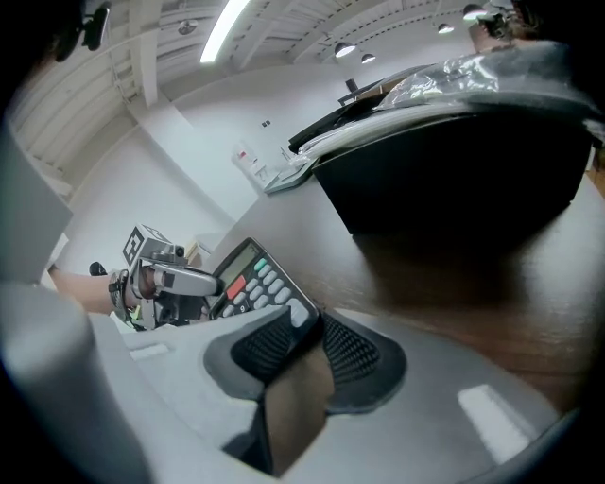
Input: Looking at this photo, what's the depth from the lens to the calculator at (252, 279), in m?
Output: 0.152 m
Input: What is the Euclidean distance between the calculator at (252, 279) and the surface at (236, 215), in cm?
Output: 217.5 cm
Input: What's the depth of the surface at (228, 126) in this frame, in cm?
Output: 188.4 cm
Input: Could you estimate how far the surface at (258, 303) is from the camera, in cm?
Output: 13.1 cm
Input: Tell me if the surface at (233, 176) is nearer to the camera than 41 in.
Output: no
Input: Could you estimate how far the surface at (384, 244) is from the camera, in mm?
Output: 123 mm
